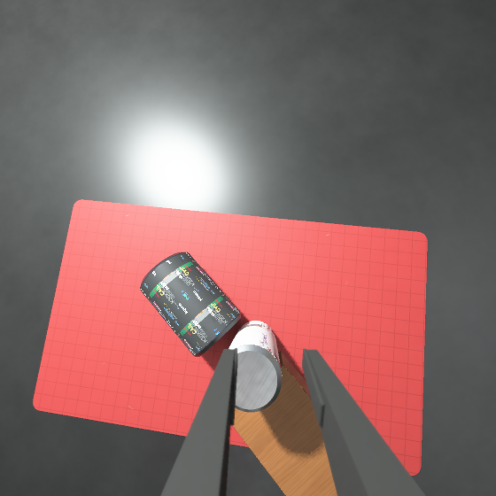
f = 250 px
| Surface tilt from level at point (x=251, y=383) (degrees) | 0 degrees |
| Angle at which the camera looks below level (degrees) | 81 degrees |
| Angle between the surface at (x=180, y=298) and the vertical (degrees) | 85 degrees |
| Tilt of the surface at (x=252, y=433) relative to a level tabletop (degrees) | 0 degrees |
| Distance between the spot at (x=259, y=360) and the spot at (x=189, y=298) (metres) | 0.109m |
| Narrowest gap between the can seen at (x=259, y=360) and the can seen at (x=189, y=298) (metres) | 0.011m |
